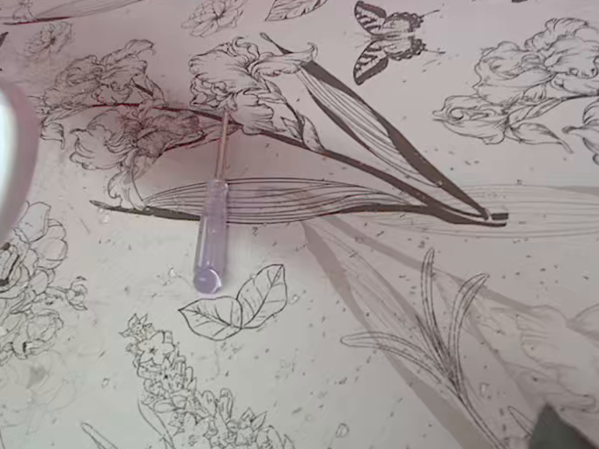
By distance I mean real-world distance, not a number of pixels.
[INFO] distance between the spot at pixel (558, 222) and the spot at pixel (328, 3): 26.0 cm
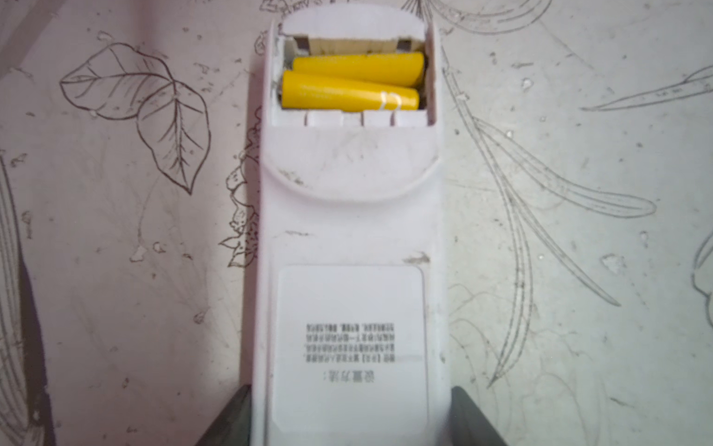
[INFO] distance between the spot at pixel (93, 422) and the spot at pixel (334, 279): 9.0 cm
